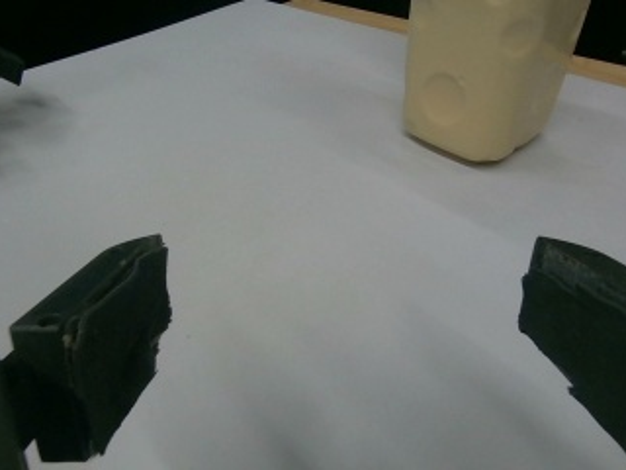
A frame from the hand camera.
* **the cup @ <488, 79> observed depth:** 24.2 centimeters
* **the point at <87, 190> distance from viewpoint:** 29.5 centimeters
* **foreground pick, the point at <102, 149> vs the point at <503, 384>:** the point at <503, 384>
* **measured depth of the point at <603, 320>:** 7.2 centimeters
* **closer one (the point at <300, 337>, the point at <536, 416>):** the point at <536, 416>
